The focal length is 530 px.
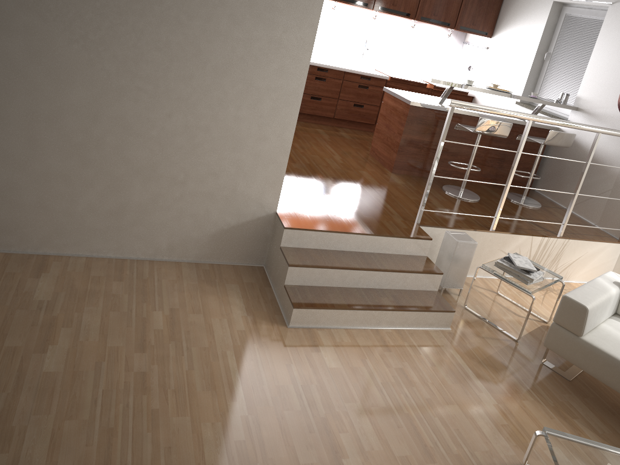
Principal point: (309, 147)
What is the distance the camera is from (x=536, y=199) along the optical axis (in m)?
5.89

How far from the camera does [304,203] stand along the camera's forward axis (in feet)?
13.8

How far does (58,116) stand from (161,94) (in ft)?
2.07

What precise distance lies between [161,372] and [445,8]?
5.83 meters

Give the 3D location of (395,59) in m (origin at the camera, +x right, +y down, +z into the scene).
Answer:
(1.24, -1.29, 7.74)

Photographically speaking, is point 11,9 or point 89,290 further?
point 89,290

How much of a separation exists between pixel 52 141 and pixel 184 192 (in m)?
0.89

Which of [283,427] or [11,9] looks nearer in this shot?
[283,427]

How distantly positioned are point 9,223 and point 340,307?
219 centimetres

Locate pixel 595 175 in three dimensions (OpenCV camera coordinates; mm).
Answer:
(2960, 286, 5497)

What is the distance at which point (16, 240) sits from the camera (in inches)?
136

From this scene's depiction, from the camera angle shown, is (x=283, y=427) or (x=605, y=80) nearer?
(x=283, y=427)

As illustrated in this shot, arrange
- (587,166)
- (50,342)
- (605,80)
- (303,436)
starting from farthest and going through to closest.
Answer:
(605,80)
(587,166)
(50,342)
(303,436)

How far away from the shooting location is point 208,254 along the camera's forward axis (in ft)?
12.7

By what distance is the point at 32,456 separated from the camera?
7.01 feet

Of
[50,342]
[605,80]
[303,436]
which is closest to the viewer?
[303,436]

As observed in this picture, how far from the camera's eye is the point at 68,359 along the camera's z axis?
105 inches

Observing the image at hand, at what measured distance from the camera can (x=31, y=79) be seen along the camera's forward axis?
10.4ft

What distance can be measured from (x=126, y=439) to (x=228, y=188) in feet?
5.76

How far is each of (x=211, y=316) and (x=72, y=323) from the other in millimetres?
787

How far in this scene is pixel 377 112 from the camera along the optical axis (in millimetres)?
7231

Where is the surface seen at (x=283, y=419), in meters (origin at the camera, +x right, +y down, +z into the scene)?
(-0.13, 1.34, 2.61)

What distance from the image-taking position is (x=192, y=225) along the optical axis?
12.3ft
